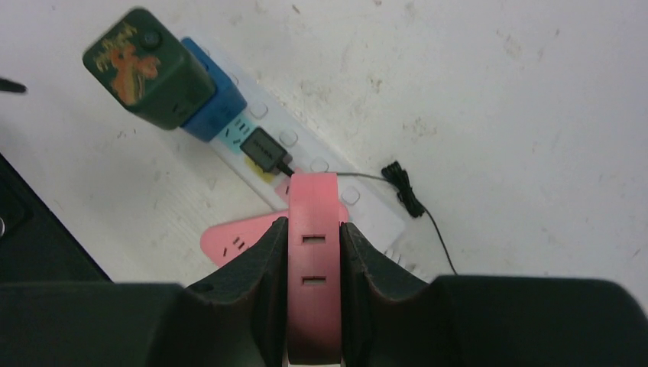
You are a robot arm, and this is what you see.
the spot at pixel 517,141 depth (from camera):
14.2 inches
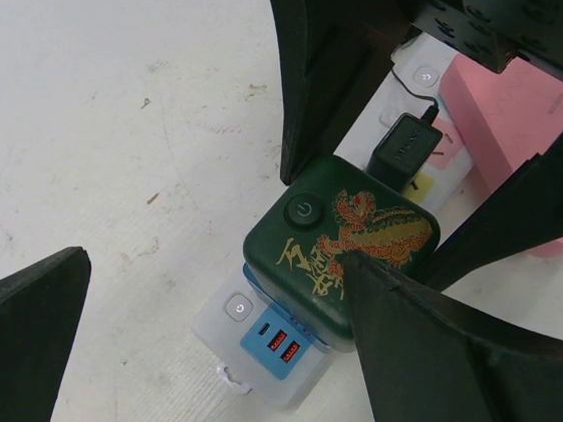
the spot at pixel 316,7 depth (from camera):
4.7 inches
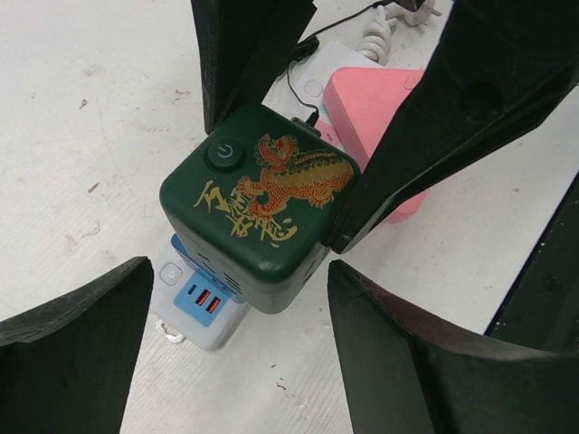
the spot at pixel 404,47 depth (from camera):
16.8 inches
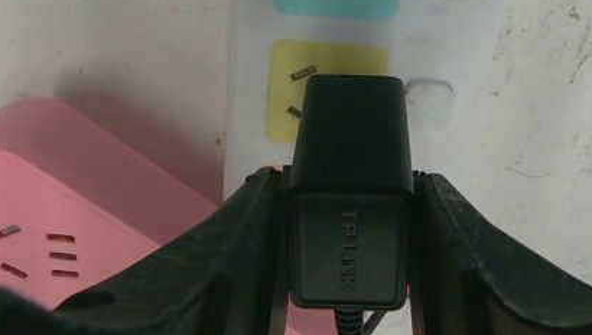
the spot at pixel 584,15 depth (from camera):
8.0 inches
